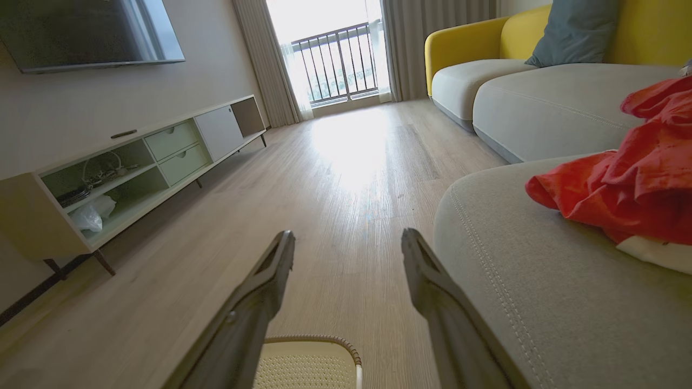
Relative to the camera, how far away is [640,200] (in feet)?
0.710

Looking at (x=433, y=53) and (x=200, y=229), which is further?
(x=433, y=53)

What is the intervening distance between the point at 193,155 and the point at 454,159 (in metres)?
1.511

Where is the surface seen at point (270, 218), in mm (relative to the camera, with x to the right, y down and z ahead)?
(-354, 117, 1264)

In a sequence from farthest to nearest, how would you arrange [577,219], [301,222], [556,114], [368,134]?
1. [368,134]
2. [301,222]
3. [556,114]
4. [577,219]

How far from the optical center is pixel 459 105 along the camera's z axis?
1619 millimetres

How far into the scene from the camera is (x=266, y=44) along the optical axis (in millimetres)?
3076

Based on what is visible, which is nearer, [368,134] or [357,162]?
[357,162]

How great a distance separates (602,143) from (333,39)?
320.9cm

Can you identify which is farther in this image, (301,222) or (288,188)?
(288,188)

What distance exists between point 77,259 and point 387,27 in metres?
3.282

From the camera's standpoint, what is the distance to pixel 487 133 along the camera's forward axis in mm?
1285

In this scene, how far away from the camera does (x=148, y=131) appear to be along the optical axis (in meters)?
1.329

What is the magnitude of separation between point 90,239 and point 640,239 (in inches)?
60.94

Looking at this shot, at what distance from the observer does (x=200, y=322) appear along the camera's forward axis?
76.9 centimetres

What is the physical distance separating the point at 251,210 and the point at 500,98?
1.276m

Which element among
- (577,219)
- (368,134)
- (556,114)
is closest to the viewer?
(577,219)

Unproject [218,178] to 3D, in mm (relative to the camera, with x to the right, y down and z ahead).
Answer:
(-966, -114, 2030)

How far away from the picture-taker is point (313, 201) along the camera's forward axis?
1.313 metres

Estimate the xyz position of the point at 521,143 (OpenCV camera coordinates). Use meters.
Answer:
(0.658, -0.187, 0.983)

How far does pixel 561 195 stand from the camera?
0.289 meters

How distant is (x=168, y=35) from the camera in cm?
191.3

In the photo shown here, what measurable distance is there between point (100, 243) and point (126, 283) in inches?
7.84
